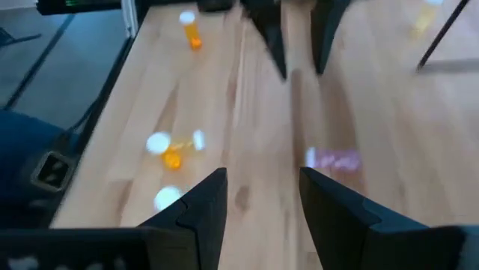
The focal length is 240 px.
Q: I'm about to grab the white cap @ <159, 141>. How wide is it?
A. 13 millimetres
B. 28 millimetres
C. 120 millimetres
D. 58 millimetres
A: B
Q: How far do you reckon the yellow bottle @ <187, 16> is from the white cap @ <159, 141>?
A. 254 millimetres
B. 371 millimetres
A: A
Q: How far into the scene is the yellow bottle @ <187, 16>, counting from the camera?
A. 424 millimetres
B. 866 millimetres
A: A
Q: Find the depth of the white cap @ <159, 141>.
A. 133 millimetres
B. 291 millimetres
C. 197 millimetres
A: B
